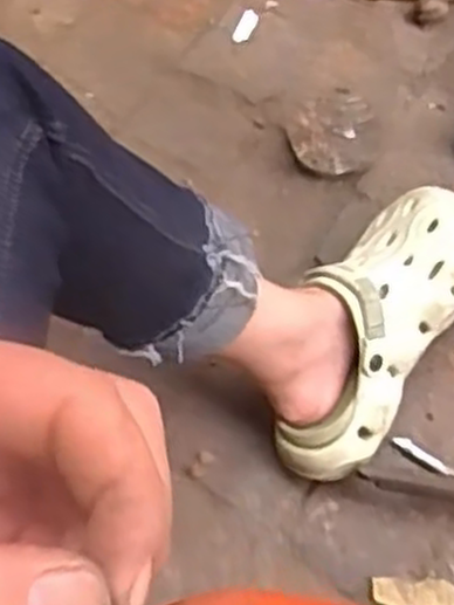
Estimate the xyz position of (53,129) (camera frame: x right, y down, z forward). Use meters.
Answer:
(-0.091, -0.091, 0.478)

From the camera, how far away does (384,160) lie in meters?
0.892

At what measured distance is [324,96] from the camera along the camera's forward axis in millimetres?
915

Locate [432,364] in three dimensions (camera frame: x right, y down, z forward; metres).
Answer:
(0.181, 0.054, 0.819)

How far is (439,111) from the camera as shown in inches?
36.28

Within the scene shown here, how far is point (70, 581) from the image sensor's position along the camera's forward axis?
0.543ft

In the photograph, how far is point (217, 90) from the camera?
0.928 m

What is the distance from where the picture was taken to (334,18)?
3.100 ft

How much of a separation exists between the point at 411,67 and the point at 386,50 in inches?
1.19

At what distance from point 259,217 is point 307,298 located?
185 millimetres

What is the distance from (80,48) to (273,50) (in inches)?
8.03

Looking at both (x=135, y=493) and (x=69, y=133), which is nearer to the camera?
(x=135, y=493)

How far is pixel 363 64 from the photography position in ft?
3.046

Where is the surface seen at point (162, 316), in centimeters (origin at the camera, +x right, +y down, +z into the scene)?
(-4.2, 0.9, 60.6)

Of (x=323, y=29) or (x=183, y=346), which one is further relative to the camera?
(x=323, y=29)

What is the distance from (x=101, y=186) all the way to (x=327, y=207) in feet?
1.327

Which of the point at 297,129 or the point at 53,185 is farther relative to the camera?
the point at 297,129

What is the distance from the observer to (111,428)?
0.593 feet

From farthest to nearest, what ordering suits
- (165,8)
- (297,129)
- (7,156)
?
1. (165,8)
2. (297,129)
3. (7,156)

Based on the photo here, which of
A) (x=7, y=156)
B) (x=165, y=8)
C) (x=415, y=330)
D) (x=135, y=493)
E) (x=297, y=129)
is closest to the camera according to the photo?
(x=135, y=493)

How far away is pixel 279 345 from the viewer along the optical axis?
0.707 meters

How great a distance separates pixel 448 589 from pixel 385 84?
1.566ft
